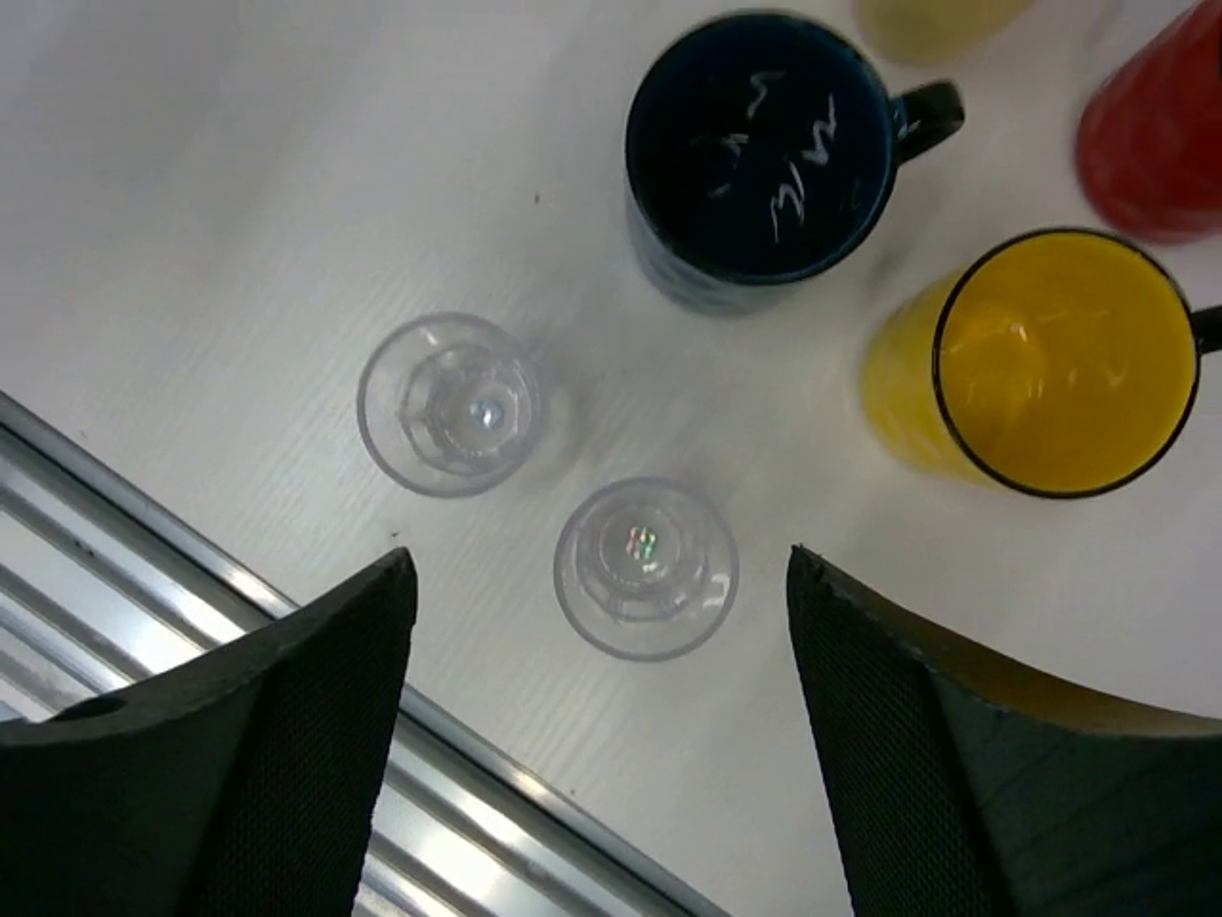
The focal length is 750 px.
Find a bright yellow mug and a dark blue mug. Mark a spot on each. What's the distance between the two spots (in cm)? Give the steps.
Bright yellow mug: at (1037, 373), depth ≈ 31.0 cm
Dark blue mug: at (770, 138), depth ≈ 28.9 cm
Gap in the image plane ≈ 14.7 cm
Depth gap = 31.0 − 28.9 = 2.1 cm
Distance = √(gap in the image plane² + depth gap²) = √(14.7² + 2.1²) = 14.8 cm
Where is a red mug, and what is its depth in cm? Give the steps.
Location: (1152, 123)
Edge pixels: (1149, 42), (1149, 239)
Apparent size = 239 − 42 = 197 px
Physical size ≈ 7.6 cm
Distance = focal length × physical size ÷ apparent size = 750 × 7.6 ÷ 197 = 28.9 cm
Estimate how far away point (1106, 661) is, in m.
0.326
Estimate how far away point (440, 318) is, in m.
0.323
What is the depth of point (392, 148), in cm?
32.2
